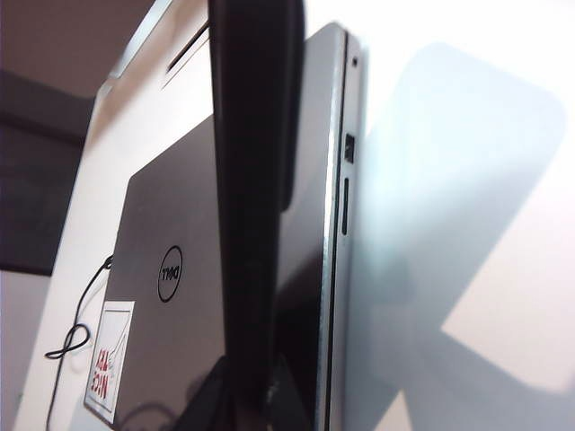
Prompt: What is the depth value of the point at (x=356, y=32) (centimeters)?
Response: approx. 21.9 cm

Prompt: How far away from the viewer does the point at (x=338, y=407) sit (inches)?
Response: approx. 6.2 in

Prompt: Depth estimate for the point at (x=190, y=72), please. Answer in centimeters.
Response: approx. 43.3 cm

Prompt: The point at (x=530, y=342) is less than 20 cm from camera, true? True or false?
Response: true

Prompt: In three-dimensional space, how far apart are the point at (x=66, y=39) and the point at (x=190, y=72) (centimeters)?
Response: approx. 35.6 cm

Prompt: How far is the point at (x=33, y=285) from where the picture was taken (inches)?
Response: approx. 86.8 in

